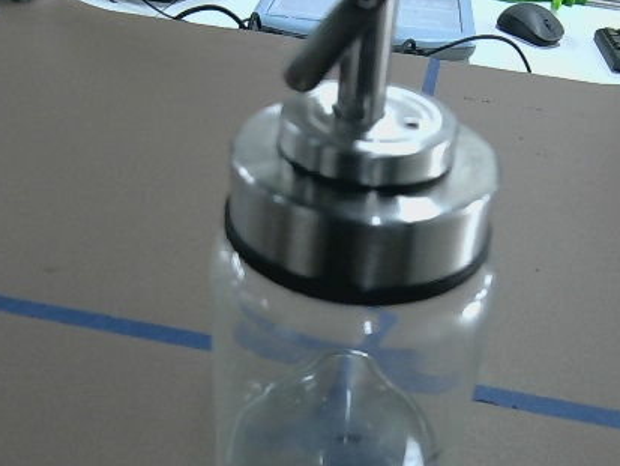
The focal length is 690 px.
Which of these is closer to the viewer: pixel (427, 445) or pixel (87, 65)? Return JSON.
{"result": "pixel (427, 445)"}

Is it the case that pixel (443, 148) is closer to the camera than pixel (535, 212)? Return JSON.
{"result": true}

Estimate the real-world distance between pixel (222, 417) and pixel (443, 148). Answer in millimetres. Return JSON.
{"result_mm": 76}

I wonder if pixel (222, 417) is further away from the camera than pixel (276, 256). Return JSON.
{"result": true}

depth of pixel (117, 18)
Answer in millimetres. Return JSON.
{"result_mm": 656}

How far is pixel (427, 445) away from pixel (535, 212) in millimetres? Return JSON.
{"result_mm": 310}

